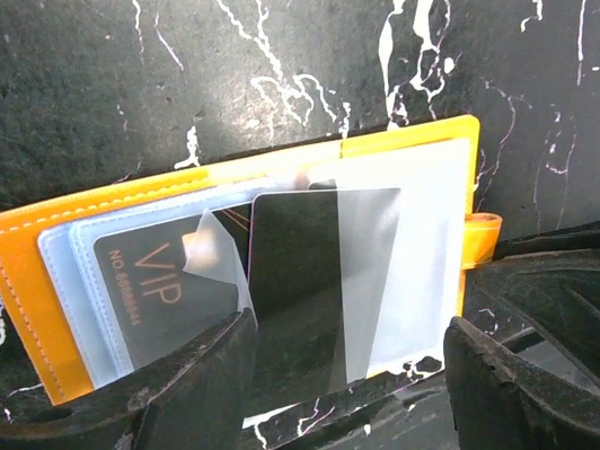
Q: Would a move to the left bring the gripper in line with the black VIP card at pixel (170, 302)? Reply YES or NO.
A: YES
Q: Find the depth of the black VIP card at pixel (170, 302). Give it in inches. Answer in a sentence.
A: The image puts the black VIP card at pixel (170, 302) at a depth of 5.7 inches.
